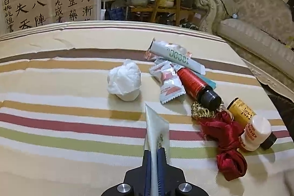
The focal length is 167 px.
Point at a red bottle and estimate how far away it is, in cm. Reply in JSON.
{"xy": [196, 84], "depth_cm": 18.5}
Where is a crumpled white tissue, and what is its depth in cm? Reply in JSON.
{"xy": [124, 81], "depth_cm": 16.5}
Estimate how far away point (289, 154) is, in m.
0.159
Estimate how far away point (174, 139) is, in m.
0.159
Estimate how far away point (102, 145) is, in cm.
14.4
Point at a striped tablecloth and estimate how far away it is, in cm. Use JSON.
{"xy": [29, 121], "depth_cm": 14.5}
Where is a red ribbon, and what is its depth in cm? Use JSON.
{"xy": [228, 145], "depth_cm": 13.5}
